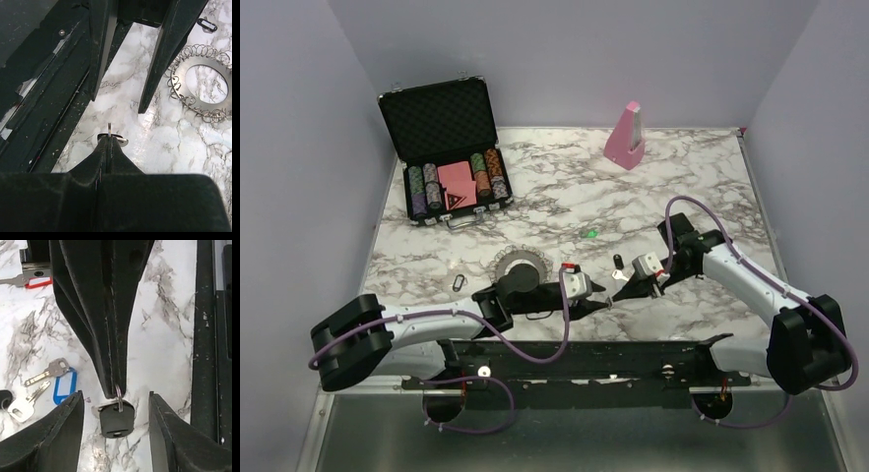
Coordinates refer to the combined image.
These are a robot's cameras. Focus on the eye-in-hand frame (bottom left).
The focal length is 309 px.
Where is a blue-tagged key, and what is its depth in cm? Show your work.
Location: (64, 385)
Edges: (53, 395), (77, 375)
Apparent size = sqrt((77 - 53)^2 + (395 - 375)^2) = 31 px
Physical size: about 3.4 cm
Depth = focal length * physical size / apparent size = 309 * 3.4 / 31 = 33.9 cm
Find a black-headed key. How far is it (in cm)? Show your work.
Location: (116, 421)
Edges: (100, 422), (134, 416)
Apparent size = sqrt((134 - 100)^2 + (422 - 416)^2) = 35 px
Physical size: about 2.1 cm
Depth = focal length * physical size / apparent size = 309 * 2.1 / 35 = 18.5 cm
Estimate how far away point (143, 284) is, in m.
0.423
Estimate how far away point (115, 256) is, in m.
0.146
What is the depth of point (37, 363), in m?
0.357
